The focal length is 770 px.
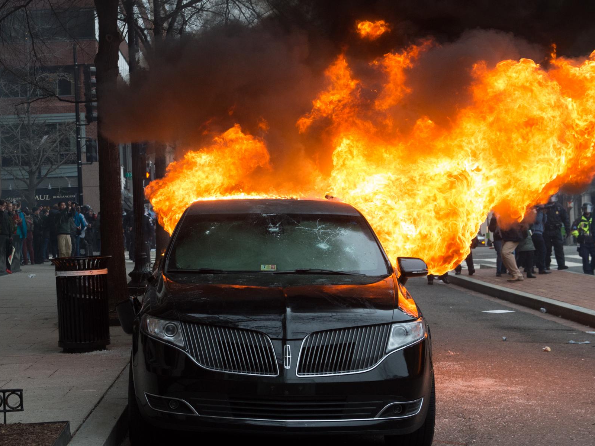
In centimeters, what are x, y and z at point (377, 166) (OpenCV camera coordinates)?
(97, -69, 932)

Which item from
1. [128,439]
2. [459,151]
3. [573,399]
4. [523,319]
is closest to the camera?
[128,439]

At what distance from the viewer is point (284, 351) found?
14.1 ft

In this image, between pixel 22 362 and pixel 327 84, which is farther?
pixel 327 84

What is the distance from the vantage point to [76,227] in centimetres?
2348

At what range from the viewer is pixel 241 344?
14.3 ft

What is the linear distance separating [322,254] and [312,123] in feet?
16.1

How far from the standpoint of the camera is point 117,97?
10328mm

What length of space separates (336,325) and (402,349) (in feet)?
1.36

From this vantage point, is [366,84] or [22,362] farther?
[366,84]

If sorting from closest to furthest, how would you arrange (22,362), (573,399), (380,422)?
(380,422)
(573,399)
(22,362)

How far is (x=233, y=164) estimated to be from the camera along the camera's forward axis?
1061cm

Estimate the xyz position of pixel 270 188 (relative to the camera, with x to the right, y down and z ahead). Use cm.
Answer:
(-38, -48, 1091)

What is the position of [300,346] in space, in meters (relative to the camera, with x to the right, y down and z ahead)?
(0.02, 0.70, 4.32)

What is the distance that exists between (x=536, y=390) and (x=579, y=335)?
11.7ft

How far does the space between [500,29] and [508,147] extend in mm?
1994

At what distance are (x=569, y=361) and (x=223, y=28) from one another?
6993 mm

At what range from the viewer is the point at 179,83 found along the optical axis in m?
10.6

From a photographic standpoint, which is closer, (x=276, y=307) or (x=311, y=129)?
(x=276, y=307)

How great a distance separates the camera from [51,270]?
2203cm

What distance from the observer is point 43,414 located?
5252 millimetres

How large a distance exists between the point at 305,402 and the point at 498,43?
6.91m

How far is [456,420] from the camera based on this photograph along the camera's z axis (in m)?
5.62
